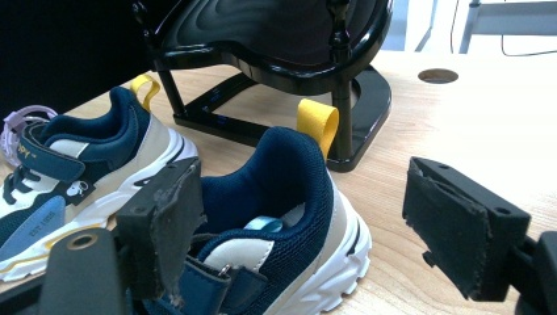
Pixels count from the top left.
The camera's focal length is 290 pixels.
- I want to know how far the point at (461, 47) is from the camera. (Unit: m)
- Approximately 1.486 m
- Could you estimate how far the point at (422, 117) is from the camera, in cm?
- Approximately 32.5 cm
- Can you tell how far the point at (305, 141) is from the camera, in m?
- Approximately 0.150 m
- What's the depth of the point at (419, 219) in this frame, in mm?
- Approximately 90 mm
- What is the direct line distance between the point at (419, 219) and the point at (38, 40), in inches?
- Approximately 37.7 in
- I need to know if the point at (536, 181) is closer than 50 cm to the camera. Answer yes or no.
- Yes
